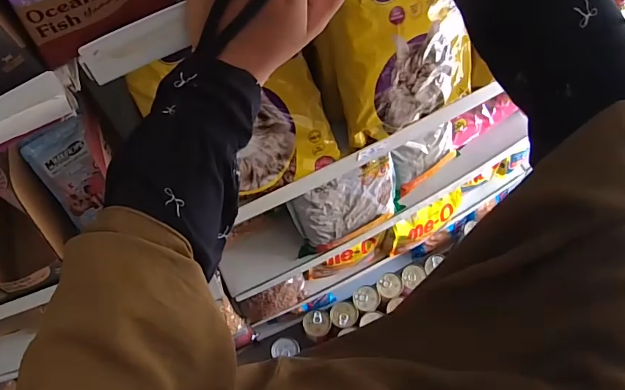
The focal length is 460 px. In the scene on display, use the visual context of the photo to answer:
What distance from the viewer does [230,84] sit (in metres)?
0.280

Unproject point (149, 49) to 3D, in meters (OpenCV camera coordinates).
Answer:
(-0.108, -0.101, 0.286)

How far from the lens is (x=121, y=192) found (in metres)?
0.275

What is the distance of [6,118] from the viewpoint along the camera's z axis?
0.826ft

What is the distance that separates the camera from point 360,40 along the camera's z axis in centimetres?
45.0

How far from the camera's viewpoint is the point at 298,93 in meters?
0.518

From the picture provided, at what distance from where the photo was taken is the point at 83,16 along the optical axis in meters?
0.242

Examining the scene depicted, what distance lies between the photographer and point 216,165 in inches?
11.23

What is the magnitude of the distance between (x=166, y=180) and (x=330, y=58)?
28.6cm

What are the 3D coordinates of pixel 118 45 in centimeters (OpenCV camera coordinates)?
(-12.5, -10.1, 27.0)

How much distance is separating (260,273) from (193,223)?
0.554 meters

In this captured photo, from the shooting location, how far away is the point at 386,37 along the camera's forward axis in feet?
1.493

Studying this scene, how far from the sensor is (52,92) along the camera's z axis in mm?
260

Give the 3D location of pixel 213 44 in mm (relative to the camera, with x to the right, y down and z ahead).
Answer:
(-60, -97, 276)
